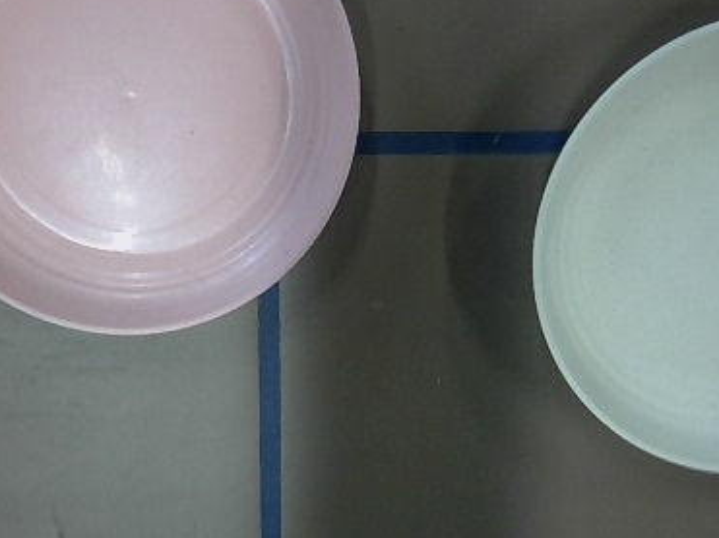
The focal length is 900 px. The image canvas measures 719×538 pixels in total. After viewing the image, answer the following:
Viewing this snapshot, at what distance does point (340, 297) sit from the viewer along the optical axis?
1.376 feet

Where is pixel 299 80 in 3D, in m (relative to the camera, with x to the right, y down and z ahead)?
(-0.026, -0.081, 0.386)

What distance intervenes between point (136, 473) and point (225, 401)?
2.28 inches

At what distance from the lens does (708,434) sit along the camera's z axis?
1.398 feet

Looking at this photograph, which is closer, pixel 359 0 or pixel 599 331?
pixel 359 0

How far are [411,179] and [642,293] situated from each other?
0.117m

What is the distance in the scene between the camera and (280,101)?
391mm

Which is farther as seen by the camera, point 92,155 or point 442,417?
point 442,417

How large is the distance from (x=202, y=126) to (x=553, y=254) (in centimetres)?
16.5

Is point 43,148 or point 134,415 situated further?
point 134,415

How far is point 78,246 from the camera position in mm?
401

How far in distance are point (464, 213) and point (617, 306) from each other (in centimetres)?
8.2

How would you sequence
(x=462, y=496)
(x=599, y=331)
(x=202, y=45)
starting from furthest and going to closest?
(x=462, y=496), (x=599, y=331), (x=202, y=45)

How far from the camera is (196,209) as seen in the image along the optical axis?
402 mm

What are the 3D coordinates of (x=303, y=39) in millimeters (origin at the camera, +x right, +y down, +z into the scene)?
(-24, -97, 380)

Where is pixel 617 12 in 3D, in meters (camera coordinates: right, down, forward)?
(0.111, -0.111, 0.395)

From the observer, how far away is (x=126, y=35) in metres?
0.383

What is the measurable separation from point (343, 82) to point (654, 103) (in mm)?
132

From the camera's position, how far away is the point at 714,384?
0.429 meters

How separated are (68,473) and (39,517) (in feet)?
0.094

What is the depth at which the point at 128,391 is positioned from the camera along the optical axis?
16.73 inches

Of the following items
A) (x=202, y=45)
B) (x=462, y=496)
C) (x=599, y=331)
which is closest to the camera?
(x=202, y=45)

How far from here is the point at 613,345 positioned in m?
0.420
